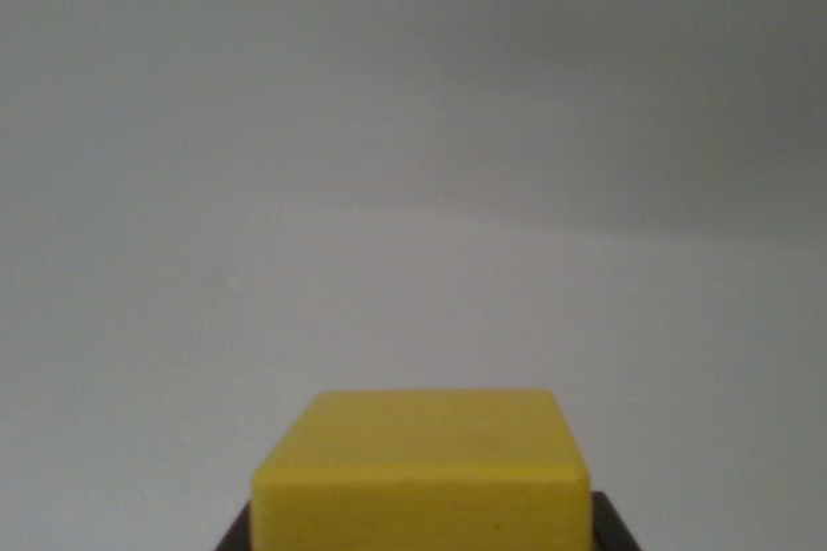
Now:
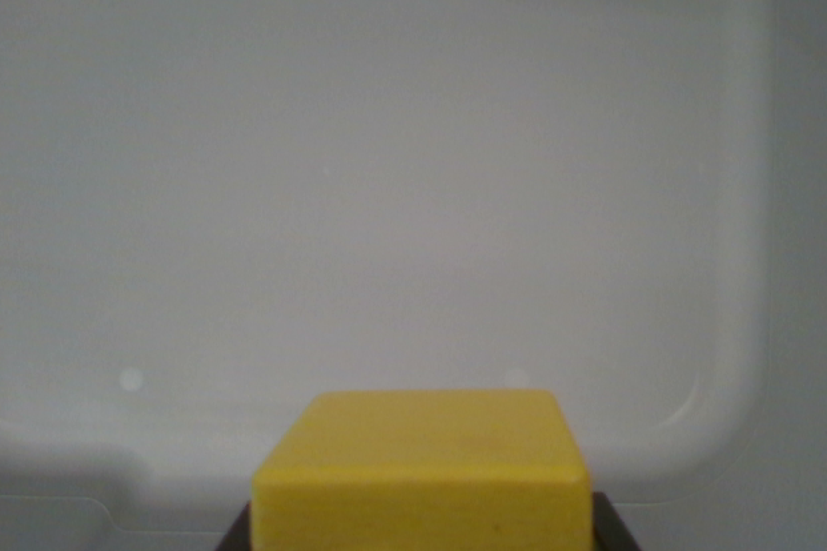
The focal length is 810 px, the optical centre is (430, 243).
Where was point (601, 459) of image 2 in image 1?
out of view
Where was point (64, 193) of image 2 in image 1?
out of view
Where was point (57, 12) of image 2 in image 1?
out of view
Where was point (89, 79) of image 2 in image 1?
out of view
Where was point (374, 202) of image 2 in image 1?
[313, 336]
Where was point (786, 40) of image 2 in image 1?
out of view
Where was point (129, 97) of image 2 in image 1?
out of view
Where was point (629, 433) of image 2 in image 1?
out of view
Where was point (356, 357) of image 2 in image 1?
out of view
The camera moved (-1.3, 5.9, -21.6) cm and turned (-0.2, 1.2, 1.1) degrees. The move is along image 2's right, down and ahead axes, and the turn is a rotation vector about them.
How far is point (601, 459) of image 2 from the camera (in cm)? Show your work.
In image 1: out of view, so can't triangulate
Depth ~ 51.1 cm
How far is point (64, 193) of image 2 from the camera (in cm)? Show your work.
In image 1: out of view, so can't triangulate
Depth ~ 52.4 cm
